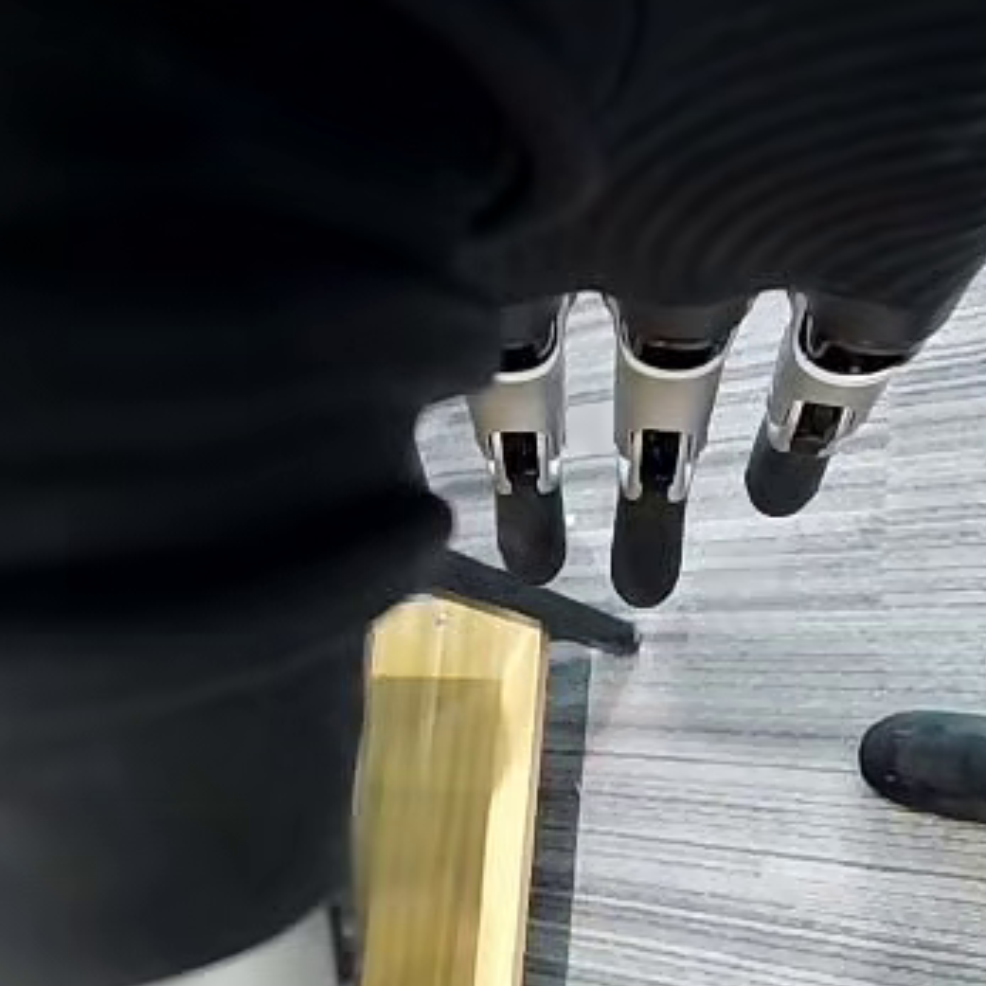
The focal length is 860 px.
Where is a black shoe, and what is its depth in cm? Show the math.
Position in the image: (959, 765)
Endpoints: (948, 816), (960, 714)
Span in pixels = √((960 - 948)² + (816 - 714)²) = 103 px
True span ≈ 6.2 cm
Depth = focal length · true span / span in pixels = 860 · 6.2 / 103 = 51.8 cm
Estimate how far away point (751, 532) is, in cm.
62.9
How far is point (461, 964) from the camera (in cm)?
57.1
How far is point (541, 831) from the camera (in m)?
0.681
